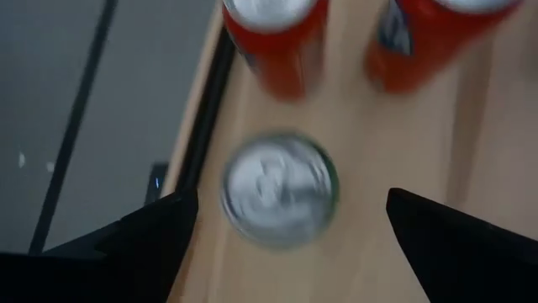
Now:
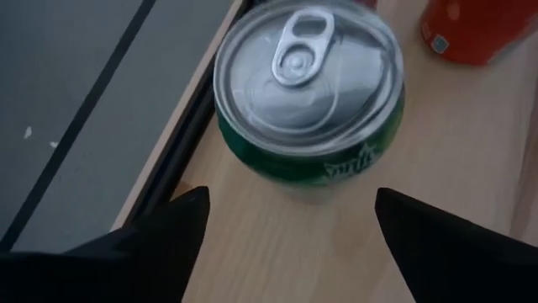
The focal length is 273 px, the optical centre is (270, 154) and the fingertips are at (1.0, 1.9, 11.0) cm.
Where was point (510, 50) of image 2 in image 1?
[433, 76]
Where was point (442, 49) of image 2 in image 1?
[380, 83]
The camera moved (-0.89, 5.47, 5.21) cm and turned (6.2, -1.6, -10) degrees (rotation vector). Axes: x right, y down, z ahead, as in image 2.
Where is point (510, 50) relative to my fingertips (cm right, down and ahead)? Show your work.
Match in image 1: (433, 76)
Lens distortion: small
Without the rotation = (433, 76) rotated by (-6.2, 1.6, 10) degrees = (449, 136)
Disparity in y = 136 - 50 = 86 px
Pixels from centre = 136 - 154 = -18 px
Depth = (focal length * move down - pixels from centre * move ahead) / disparity = (273 * 5.47 - (-18) * 5.21) / 86 = (1493.31 - (-93.78)) / 86 = 1587.09 / 86 = 18.5 cm
Right of the camera: about 16.5 cm
Down from the camera: about -7.1 cm
Offset = (right, down, depth) - fingertips = (16.5, -7.1, 18.5) - (1.0, 1.9, 11.0) = (15.5, -9.0, 7.5) cm
Is that point where the fingertips would close? no
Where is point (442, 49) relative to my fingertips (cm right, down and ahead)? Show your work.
Match in image 1: (380, 83)
Lens distortion: small
Without the rotation = (380, 83) rotated by (-6.2, 1.6, 10) degrees = (395, 134)
Disparity in y = 134 - 49 = 85 px
Pixels from centre = 134 - 154 = -20 px
Depth = (focal length * move down - pixels from centre * move ahead) / disparity = (273 * 5.47 - (-20) * 5.21) / 85 = (1493.31 - (-104.2)) / 85 = 1597.51 / 85 = 18.8 cm
Right of the camera: about 12.0 cm
Down from the camera: about -7.3 cm
Offset = (right, down, depth) - fingertips = (12.0, -7.3, 18.8) - (1.0, 1.9, 11.0) = (11.0, -9.2, 7.8) cm
Is that point where the fingertips would close? no
